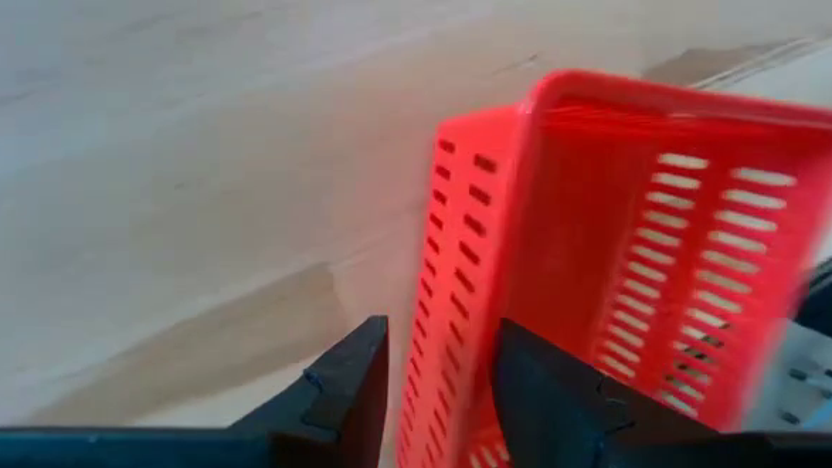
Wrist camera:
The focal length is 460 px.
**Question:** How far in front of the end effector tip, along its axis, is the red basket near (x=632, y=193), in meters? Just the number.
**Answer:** 0.077

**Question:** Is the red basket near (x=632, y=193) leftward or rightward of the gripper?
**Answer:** right

